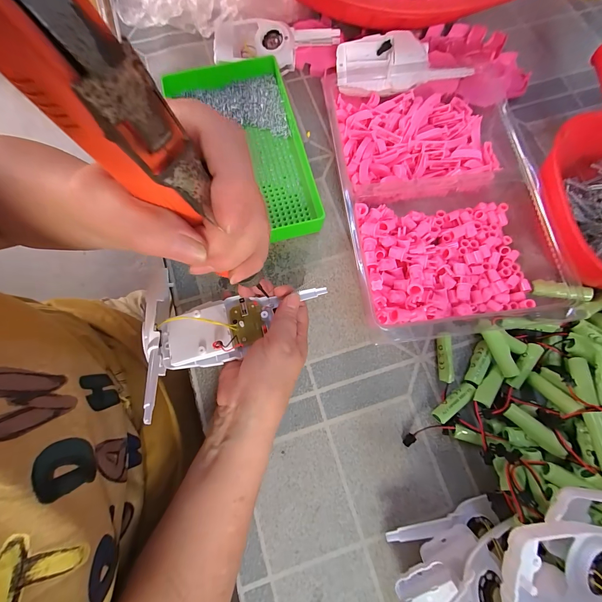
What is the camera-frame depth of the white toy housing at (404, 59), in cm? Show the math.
Opposite edges: (344, 94), (473, 68)
Actual span across the line of sight ≈ 16.0 cm
Span in the image = √((473 − 344)² + (94 − 68)²) = 132 px
Focal length ≈ 280 px
Depth = focal length × actual span / span in the image = 280 × 16.0 / 132 = 33.9 cm
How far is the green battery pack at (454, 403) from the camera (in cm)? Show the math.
Opposite edges: (436, 419), (472, 385)
Actual span across the line of sight ≈ 5.0 cm
Span in the image = √((472 − 436)² + (419 − 385)²) = 50 px
Depth = focal length × actual span / span in the image = 280 × 5.0 / 50 = 28.0 cm
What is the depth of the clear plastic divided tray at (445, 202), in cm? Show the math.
Opposite edges: (333, 75), (383, 332)
Actual span across the line of sight ≈ 30.4 cm
Span in the image = √((383 − 333)² + (332 − 75)²) = 262 px
Depth = focal length × actual span / span in the image = 280 × 30.4 / 262 = 32.5 cm
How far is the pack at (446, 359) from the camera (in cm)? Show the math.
Opposite edges: (443, 335), (446, 384)
Actual span across the line of sight ≈ 5.2 cm
Span in the image = √((446 − 443)² + (384 − 335)²) = 49 px
Depth = focal length × actual span / span in the image = 280 × 5.2 / 49 = 29.7 cm
